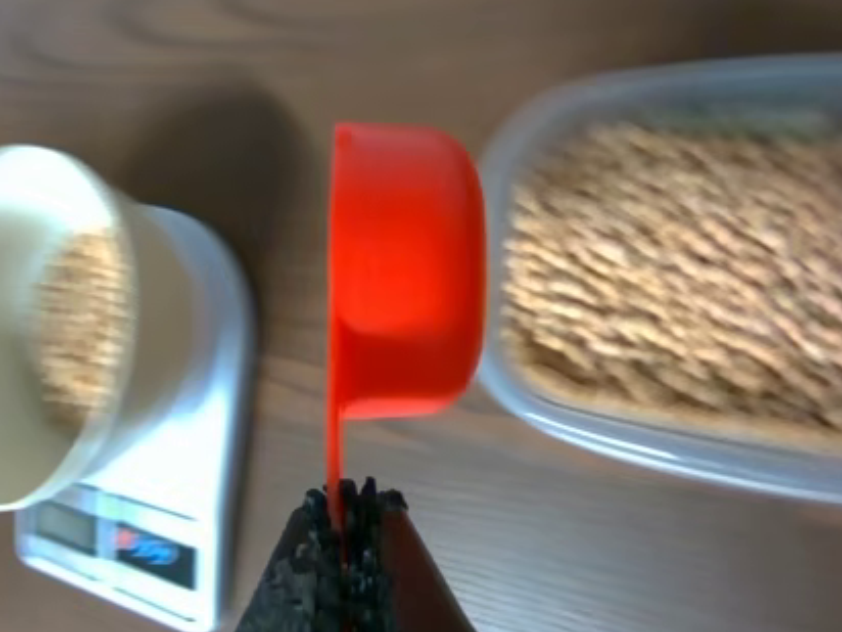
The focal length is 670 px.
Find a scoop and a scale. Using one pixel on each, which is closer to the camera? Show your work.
Scoop: at (405, 264), depth ≈ 10.7 cm
Scale: at (127, 536), depth ≈ 36.6 cm
Depths: 10.7 < 36.6
Closer: scoop
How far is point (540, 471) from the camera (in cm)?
27.9
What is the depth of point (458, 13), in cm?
31.8
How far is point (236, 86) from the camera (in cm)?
38.4
